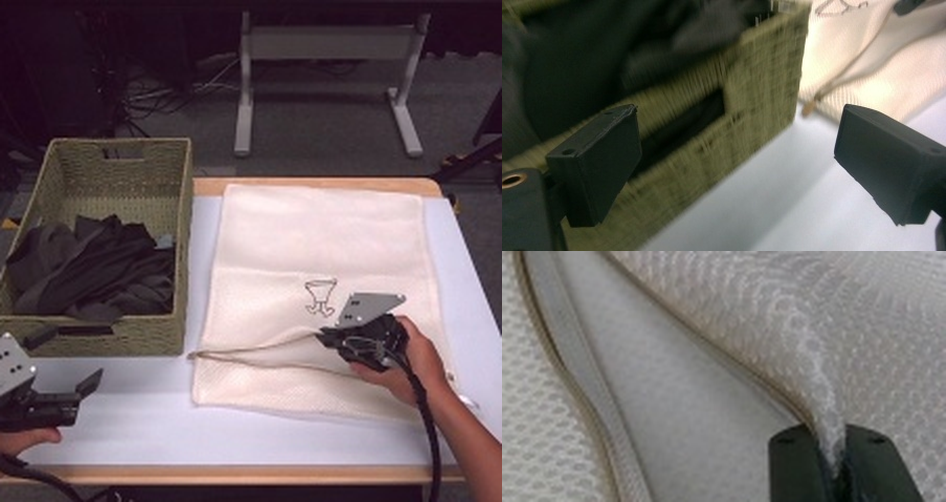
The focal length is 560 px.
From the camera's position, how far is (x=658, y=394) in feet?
0.554

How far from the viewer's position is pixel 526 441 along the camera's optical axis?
5.99 inches

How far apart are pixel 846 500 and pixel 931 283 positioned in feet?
0.463

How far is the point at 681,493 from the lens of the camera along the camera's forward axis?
0.153m

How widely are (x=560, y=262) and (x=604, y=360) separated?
4.2 centimetres

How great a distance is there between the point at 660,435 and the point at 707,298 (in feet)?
0.135

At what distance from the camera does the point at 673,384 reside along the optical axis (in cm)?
16.9

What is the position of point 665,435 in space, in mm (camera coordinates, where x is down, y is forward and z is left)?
(17, 163, 16)

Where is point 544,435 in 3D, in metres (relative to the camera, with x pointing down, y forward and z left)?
(0.016, 0.154, 0.047)

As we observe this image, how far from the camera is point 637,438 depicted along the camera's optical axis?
6.48 inches

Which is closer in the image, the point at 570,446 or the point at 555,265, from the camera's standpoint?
the point at 570,446

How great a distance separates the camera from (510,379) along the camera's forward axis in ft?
0.554

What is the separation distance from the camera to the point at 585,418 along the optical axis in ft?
0.533

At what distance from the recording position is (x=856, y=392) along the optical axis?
0.166 metres

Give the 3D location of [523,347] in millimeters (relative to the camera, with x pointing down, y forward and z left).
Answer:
(-8, 175, 59)

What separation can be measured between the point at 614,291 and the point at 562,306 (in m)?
0.017

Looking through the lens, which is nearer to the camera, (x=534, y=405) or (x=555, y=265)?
(x=534, y=405)

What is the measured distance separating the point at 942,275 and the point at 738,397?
102 mm

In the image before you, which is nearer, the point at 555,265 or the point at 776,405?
the point at 776,405

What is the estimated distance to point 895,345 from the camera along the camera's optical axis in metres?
0.180

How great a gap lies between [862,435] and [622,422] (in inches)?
3.22
